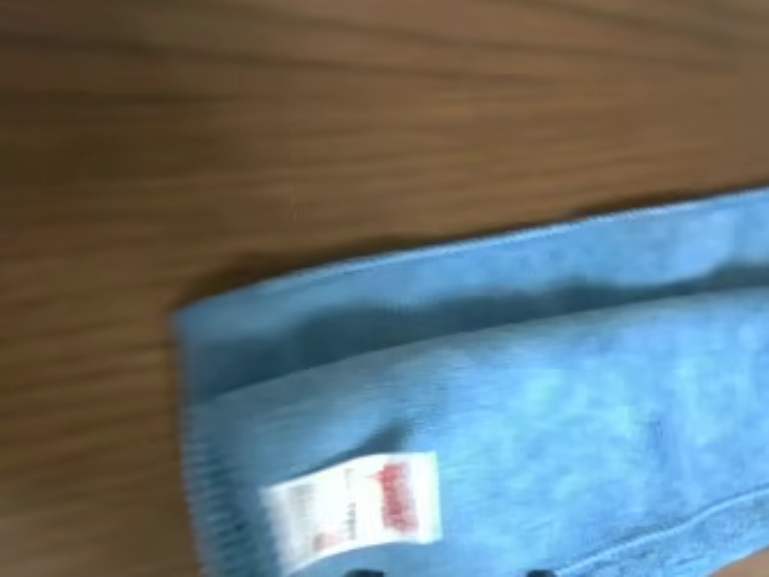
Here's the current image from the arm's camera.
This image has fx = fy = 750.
**What does the small white tag measure across? Round it. Spell it out.**
two centimetres

**Looking at this photo, what's the depth of the small white tag? Round it. Spell it out.**
eighteen centimetres

